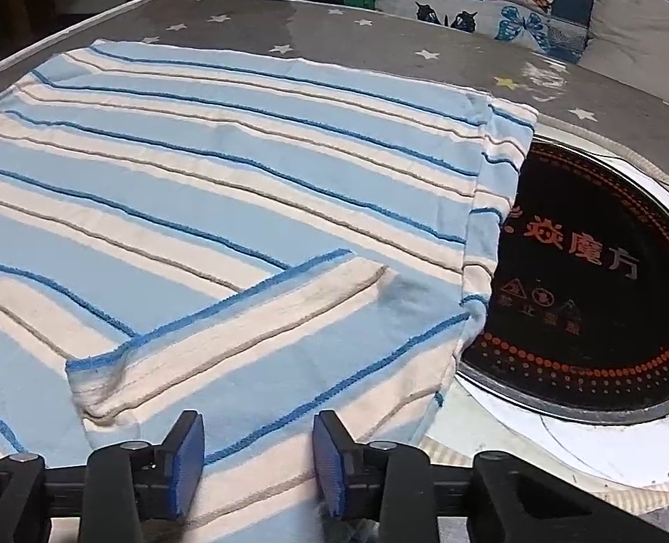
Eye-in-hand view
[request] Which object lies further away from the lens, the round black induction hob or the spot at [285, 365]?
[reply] The round black induction hob
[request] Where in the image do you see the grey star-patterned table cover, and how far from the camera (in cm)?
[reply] [328, 30], 51.9 centimeters
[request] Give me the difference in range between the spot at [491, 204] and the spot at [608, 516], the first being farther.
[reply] 21.8 centimeters
